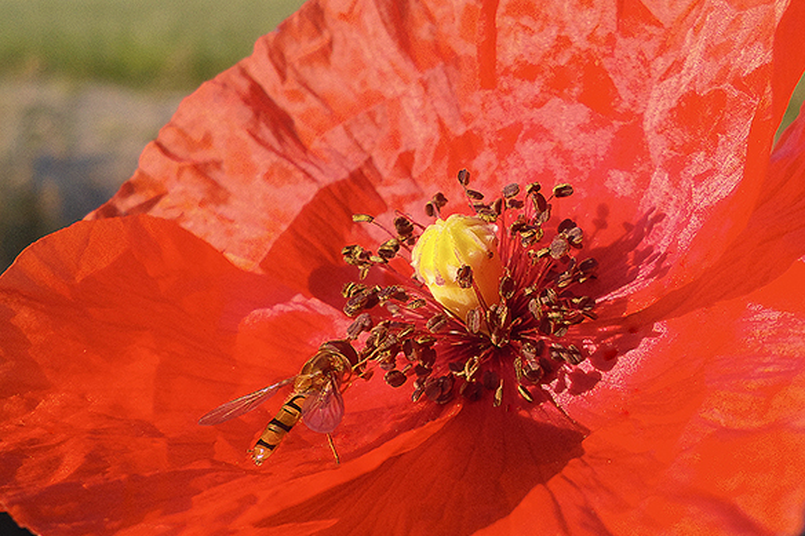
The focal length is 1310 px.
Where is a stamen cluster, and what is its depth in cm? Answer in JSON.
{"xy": [487, 325], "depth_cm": 9.6}
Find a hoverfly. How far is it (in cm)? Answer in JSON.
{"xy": [301, 401], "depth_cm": 8.6}
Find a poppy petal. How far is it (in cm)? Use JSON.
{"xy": [528, 75], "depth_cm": 9.8}
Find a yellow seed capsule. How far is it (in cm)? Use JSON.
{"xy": [455, 256], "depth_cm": 9.1}
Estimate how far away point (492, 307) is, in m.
0.095
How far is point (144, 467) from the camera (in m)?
0.082
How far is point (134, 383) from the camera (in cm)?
8.7
